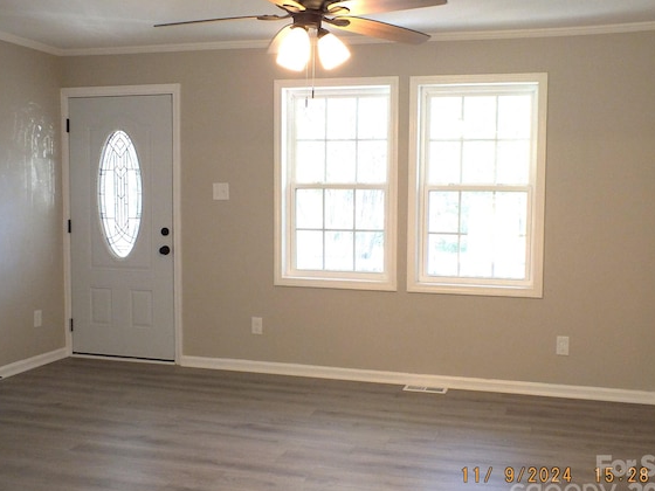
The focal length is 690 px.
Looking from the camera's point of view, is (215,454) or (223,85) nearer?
(215,454)

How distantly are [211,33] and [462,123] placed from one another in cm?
181

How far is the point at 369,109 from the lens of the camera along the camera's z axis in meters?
4.87

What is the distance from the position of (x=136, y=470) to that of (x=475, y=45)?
3.29 metres

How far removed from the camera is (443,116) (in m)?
4.73

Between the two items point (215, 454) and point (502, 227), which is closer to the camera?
point (215, 454)

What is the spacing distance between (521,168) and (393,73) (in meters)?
1.08

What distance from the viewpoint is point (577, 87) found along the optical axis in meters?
4.35

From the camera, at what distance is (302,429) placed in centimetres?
386

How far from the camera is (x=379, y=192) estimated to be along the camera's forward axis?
4851 millimetres

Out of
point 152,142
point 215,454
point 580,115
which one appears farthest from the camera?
point 152,142

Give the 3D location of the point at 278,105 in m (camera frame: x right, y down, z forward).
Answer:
(-0.35, -0.99, 4.90)

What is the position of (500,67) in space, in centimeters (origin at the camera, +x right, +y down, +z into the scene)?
(113, -117, 449)

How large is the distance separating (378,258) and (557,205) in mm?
1277

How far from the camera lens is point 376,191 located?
4856mm

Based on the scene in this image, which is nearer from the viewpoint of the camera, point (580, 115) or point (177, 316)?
point (580, 115)

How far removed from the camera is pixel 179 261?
5.19 metres

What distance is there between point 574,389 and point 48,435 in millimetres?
3211

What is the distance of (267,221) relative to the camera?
4991 millimetres

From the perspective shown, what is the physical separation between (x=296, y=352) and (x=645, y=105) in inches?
112

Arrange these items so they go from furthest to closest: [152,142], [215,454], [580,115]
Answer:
[152,142] → [580,115] → [215,454]

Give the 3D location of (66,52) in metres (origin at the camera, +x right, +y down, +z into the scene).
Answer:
(-1.99, -1.47, 5.26)

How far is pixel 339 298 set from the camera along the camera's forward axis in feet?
16.1
